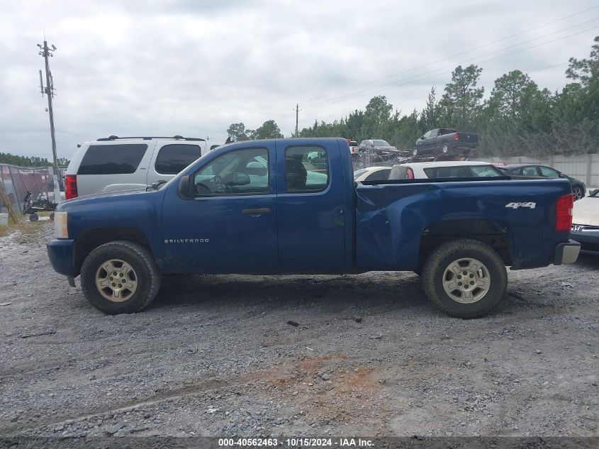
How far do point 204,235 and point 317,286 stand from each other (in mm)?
1940

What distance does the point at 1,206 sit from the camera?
51.7 ft

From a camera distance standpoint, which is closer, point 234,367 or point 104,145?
point 234,367

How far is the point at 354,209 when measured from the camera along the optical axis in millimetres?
5320

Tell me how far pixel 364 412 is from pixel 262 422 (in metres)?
0.69

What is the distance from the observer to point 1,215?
46.2 ft

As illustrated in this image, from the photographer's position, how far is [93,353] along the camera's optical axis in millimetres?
4477

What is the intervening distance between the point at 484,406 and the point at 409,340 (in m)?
1.27

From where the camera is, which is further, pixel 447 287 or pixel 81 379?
pixel 447 287

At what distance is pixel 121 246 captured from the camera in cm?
552

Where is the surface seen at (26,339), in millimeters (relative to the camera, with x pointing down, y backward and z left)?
(1141, -4895, 2711)

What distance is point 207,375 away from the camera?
394cm

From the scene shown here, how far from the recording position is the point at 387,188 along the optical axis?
206 inches

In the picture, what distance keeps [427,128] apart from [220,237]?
42.4 meters

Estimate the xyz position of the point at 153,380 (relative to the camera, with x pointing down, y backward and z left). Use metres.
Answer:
(1.23, -3.88, 1.15)

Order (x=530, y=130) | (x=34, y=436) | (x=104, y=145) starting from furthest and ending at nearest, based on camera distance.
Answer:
(x=530, y=130) > (x=104, y=145) > (x=34, y=436)

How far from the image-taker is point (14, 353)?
4.51 metres

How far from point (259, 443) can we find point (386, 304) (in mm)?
3111

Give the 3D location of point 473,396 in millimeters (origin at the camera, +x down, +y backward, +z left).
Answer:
(1238, -3541, -1253)

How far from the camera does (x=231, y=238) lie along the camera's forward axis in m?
5.40

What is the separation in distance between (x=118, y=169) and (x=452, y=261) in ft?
21.9

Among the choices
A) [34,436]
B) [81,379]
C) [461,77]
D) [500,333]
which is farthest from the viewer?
[461,77]

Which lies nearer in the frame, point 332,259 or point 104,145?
point 332,259
